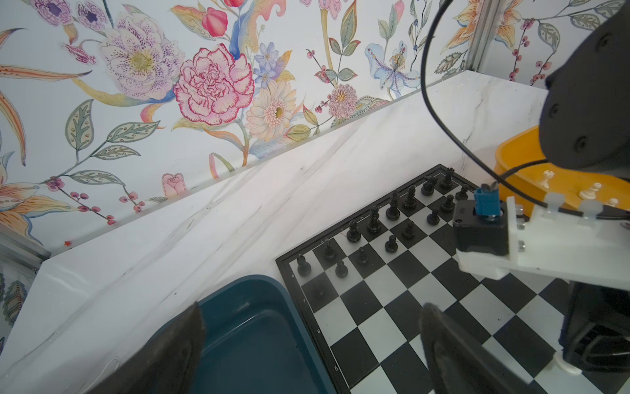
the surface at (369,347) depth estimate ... 227 millimeters
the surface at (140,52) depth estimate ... 365 millimeters
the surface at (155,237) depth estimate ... 407 millimeters
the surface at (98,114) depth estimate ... 379 millimeters
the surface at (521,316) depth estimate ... 223 millimeters
